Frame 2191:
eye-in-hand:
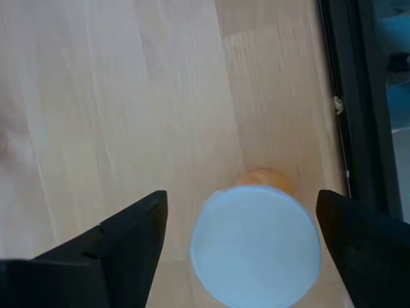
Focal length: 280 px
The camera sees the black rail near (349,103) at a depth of 14cm.
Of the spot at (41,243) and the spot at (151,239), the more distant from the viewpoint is the spot at (41,243).
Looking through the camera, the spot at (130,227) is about 7cm away.
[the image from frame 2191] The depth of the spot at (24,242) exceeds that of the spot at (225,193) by 11cm.
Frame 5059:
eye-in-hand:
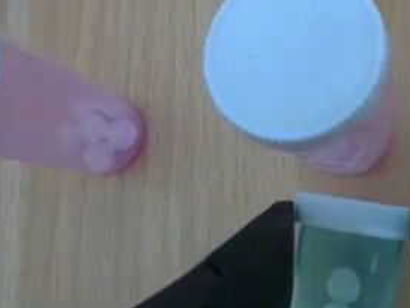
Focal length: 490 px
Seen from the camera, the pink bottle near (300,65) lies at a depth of 7cm.
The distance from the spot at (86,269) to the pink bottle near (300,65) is 10cm.
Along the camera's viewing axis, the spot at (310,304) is 10cm out.
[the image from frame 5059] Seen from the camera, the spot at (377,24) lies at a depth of 6cm.
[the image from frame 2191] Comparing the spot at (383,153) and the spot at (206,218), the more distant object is the spot at (383,153).
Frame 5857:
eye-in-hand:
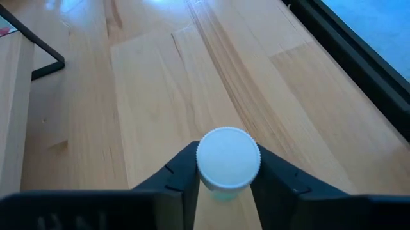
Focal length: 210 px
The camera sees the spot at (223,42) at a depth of 20cm.
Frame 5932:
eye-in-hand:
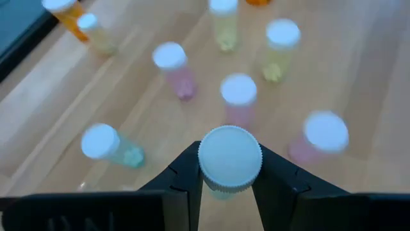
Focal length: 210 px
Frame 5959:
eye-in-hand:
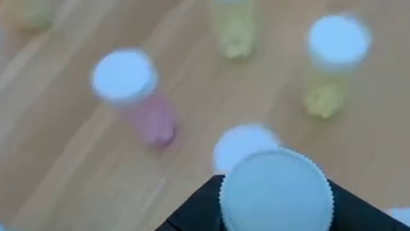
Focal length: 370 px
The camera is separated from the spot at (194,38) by 25cm.
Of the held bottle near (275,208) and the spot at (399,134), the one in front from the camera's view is the held bottle near (275,208).
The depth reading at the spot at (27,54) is 33cm.
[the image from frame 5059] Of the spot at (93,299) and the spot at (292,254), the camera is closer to the spot at (292,254).
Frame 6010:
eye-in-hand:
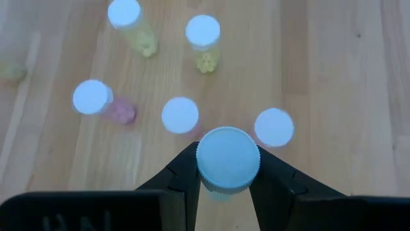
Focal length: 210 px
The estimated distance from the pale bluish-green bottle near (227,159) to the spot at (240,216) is 13cm.
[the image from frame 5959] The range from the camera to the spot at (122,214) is 21cm.
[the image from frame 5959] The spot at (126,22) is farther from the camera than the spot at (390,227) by 26cm.
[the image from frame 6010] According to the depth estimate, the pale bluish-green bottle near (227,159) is 9cm from the camera.
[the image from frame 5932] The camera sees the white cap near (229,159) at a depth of 9cm.
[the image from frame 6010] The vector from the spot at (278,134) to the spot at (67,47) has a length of 30cm.
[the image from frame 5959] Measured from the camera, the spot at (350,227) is 7cm away.
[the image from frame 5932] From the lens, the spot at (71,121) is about 29cm away.
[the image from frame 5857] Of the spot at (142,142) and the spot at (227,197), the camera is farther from the spot at (142,142).
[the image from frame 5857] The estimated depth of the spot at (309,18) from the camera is 20cm.
